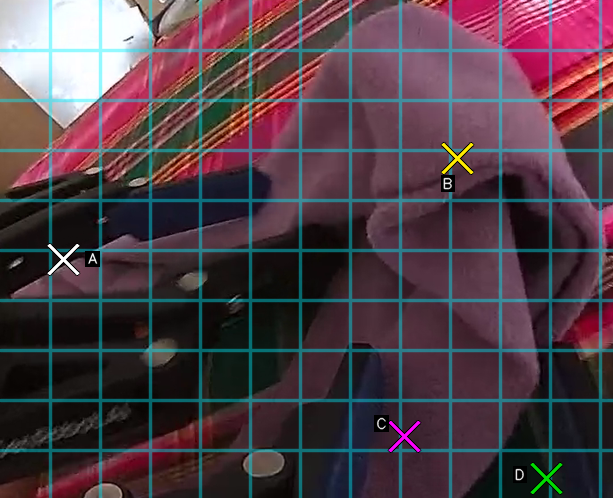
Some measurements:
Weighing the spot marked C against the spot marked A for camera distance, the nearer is the spot marked C.
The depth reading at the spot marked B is 11cm.
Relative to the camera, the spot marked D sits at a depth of 12cm.
